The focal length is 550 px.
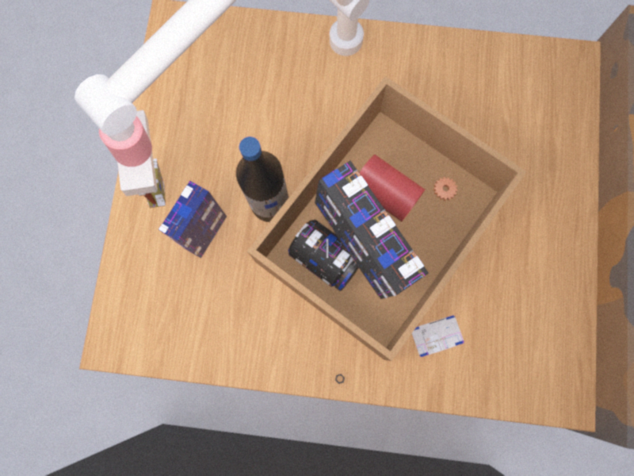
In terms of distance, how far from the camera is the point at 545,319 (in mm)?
1014

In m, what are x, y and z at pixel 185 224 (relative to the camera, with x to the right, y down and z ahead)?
(-0.212, -0.021, 0.883)

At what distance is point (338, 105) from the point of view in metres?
1.11

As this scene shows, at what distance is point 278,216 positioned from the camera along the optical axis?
0.94m

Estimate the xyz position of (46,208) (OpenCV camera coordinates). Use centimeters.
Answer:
(-87.4, -9.6, 177.3)

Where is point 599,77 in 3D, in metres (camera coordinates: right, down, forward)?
(0.572, -0.325, 1.110)

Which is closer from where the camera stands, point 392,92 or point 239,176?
point 239,176

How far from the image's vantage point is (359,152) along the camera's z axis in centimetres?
108.2

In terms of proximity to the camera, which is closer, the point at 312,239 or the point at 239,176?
the point at 239,176

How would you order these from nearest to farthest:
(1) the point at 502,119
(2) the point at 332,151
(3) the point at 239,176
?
(3) the point at 239,176 < (2) the point at 332,151 < (1) the point at 502,119

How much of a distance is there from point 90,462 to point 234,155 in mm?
661

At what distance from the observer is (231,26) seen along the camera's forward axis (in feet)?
3.76

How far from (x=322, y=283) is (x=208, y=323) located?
0.23 metres

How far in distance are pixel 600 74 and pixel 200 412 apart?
1359 mm

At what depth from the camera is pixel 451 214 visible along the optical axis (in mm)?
1054

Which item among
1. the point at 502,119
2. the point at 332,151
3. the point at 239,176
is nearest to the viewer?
the point at 239,176

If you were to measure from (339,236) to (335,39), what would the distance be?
423 millimetres

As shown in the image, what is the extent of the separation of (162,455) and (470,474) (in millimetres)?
777

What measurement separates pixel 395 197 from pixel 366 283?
0.18 meters

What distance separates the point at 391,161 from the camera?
1077mm

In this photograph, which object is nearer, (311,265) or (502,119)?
(311,265)

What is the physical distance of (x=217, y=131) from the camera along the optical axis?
109.8 centimetres

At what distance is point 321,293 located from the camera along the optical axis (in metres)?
1.03
